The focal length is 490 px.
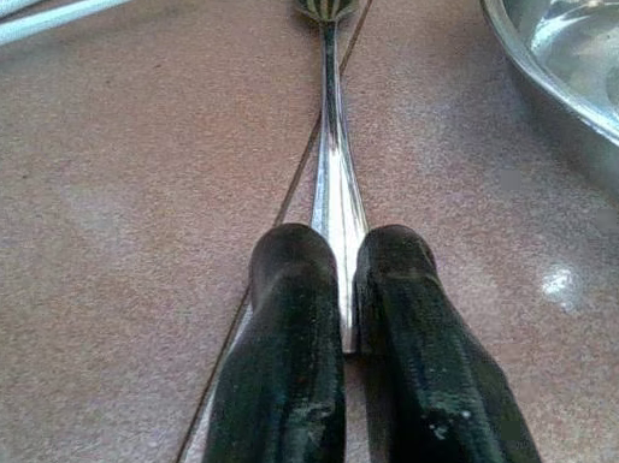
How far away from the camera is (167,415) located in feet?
0.312

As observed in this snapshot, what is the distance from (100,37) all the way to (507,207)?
0.156m

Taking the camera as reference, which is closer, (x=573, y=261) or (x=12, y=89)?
(x=573, y=261)

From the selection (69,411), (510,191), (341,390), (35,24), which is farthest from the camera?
(35,24)

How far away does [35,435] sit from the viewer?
0.309 feet

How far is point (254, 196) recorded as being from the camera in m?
0.129

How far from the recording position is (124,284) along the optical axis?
0.374 ft

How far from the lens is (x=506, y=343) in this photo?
0.100 m

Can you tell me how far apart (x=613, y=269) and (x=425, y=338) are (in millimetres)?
67

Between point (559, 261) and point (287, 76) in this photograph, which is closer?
point (559, 261)

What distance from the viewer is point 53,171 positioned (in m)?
0.138

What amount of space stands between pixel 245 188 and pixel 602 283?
9.0 cm

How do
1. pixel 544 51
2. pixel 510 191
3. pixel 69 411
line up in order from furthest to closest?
pixel 544 51, pixel 510 191, pixel 69 411

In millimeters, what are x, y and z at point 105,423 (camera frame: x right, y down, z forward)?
(-40, 38, 95)

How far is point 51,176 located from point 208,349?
0.075 m

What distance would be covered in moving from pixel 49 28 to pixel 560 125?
0.182 m

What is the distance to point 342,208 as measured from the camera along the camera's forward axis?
0.411 feet

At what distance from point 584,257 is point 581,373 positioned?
0.095 ft

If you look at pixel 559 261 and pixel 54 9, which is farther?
pixel 54 9

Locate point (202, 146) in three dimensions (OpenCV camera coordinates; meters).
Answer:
(-0.032, -0.025, 0.142)

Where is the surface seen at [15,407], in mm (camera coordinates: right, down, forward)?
(-60, 36, 98)

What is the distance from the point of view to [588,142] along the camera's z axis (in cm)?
10.4

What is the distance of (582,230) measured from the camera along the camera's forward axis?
4.57 inches
